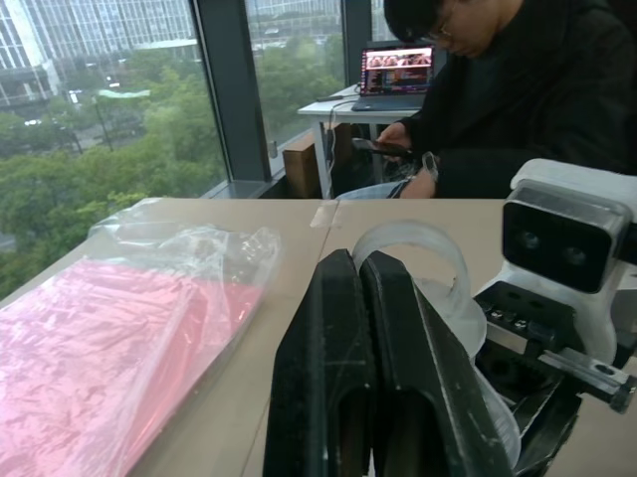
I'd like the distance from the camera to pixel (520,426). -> 5.5 in
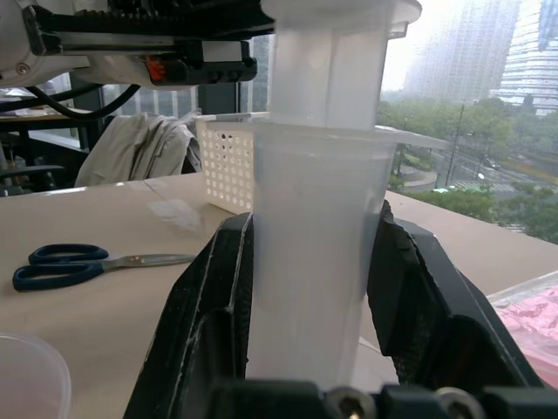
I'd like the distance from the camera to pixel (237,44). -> 5.0 in
